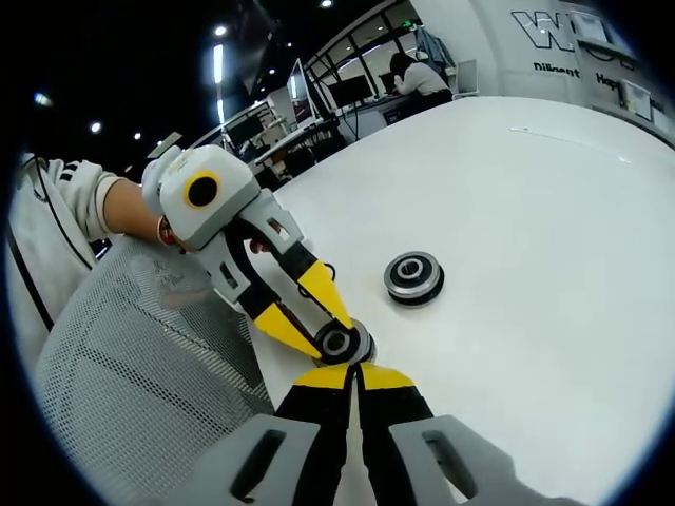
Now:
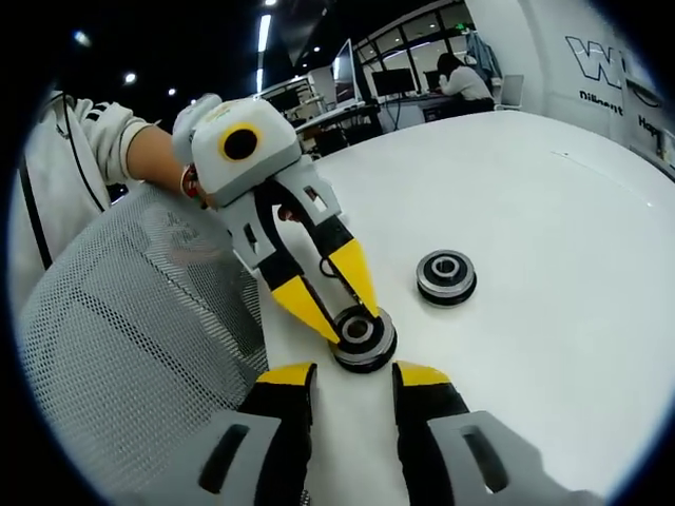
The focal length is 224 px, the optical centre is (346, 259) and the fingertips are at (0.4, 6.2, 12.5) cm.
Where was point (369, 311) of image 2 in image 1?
[343, 324]
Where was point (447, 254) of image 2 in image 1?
[411, 256]
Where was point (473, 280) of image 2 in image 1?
[440, 276]
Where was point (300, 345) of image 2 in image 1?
[290, 365]
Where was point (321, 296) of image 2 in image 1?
[299, 318]
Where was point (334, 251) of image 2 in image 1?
[302, 275]
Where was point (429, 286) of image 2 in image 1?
[397, 290]
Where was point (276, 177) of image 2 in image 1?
[241, 215]
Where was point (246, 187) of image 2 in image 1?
[215, 229]
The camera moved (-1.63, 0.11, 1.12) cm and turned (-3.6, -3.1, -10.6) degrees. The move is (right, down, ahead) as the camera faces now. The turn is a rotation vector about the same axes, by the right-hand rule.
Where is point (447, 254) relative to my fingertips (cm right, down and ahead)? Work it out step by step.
Match in image 1: (411, 256)
Lens distortion: too large to triangulate
Depth by eye ~ 15.2 cm
Right of the camera ~ 7.4 cm
Down from the camera ~ -0.4 cm
Offset = (right, down, depth) - fingertips = (7.4, -0.4, 15.2) - (0.4, 6.2, 12.5) = (7.0, -6.6, 2.7) cm
Is that point where the fingertips would close? no
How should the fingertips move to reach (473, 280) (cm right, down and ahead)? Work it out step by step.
Match in image 1: (440, 276)
Lens distortion: too large to triangulate
Depth by eye ~ 13.5 cm
Right of the camera ~ 8.6 cm
Down from the camera ~ 1.5 cm
Offset = (right, down, depth) - fingertips = (8.6, 1.5, 13.5) - (0.4, 6.2, 12.5) = (8.2, -4.7, 1.0) cm
Is that point where the fingertips would close? no
